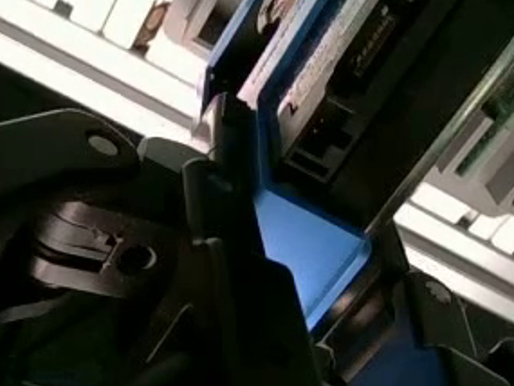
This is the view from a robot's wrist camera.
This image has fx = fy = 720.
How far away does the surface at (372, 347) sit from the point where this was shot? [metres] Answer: about 0.12 m
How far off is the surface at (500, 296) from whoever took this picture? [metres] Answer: about 0.42 m
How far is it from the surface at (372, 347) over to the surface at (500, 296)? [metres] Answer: about 0.32 m
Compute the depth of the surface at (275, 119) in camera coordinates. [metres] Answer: about 0.15 m
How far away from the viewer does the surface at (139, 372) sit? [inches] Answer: about 3 in
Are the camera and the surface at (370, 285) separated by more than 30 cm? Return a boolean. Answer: false
